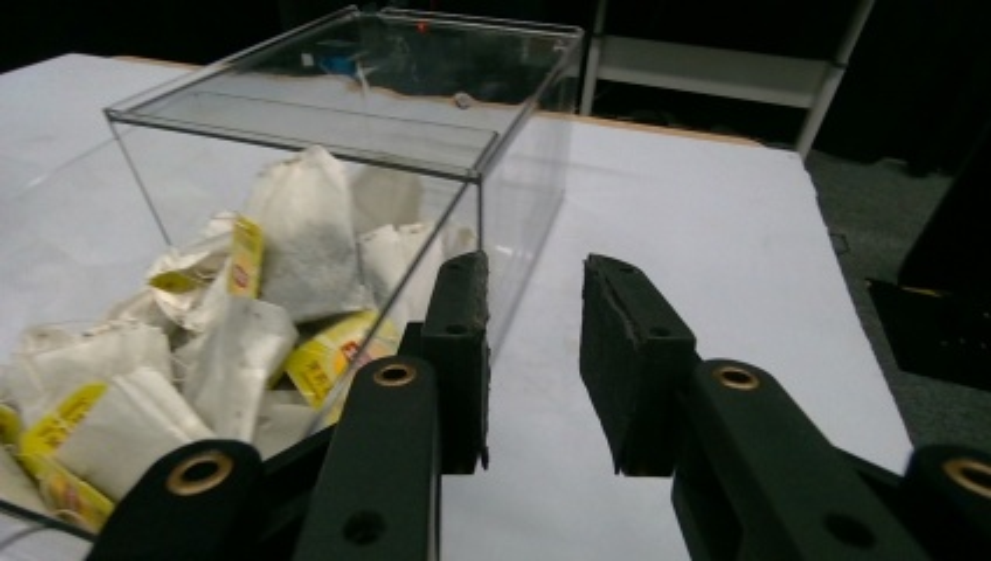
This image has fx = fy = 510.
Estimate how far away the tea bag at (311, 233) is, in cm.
16.4
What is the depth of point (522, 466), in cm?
20.5
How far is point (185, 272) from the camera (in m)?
0.198
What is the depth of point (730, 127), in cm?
191.1
